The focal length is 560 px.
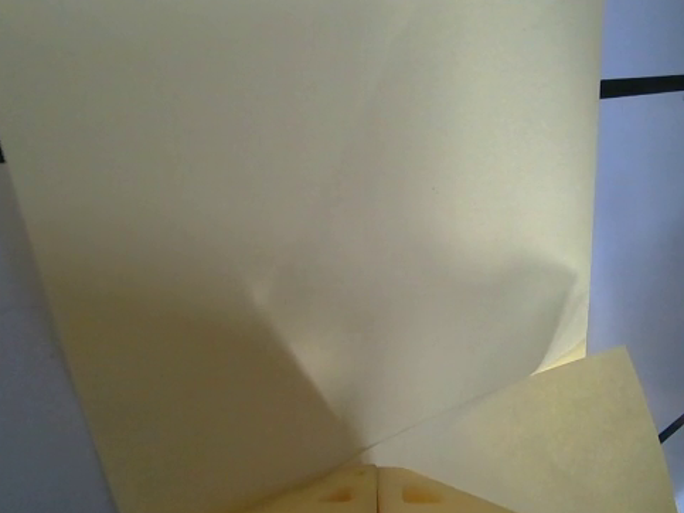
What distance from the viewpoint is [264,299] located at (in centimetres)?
7.8

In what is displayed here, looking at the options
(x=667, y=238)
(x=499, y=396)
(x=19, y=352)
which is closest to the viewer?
(x=19, y=352)

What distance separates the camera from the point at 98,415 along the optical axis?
66mm

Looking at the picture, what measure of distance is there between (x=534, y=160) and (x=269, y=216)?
0.059m

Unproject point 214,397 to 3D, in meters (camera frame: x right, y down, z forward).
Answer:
(-0.017, 0.019, 0.075)

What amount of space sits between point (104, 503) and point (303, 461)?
1.13 inches

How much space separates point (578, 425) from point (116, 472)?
9.5 cm

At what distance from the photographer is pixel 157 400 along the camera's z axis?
7.1 centimetres

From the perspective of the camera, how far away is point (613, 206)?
5.12 inches

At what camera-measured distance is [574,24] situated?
11.4 centimetres

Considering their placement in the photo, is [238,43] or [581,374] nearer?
[238,43]

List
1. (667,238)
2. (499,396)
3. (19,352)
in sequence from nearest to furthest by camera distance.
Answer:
(19,352) → (499,396) → (667,238)

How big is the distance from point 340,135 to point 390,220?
1.6 centimetres

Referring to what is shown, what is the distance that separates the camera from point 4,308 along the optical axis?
6.0 centimetres

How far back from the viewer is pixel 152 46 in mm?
67

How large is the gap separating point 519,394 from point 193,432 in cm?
7.0

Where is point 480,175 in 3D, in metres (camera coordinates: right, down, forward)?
(0.025, -0.015, 0.102)

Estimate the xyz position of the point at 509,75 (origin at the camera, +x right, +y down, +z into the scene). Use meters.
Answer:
(0.031, -0.033, 0.104)

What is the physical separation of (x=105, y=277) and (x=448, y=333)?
5.9cm

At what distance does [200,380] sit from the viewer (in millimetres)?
74

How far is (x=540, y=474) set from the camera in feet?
0.371

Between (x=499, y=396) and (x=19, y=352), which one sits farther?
(x=499, y=396)

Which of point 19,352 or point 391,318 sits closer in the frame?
point 19,352
